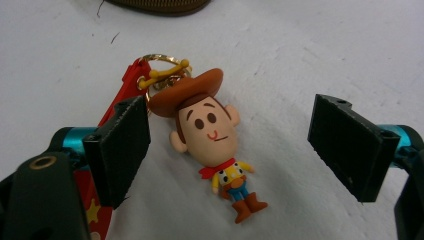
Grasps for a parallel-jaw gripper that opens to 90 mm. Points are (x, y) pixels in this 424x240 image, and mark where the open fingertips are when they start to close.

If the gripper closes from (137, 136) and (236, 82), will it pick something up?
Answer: Yes

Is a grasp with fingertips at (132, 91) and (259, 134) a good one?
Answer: No

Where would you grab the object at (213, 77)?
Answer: [[167, 167], [248, 110]]

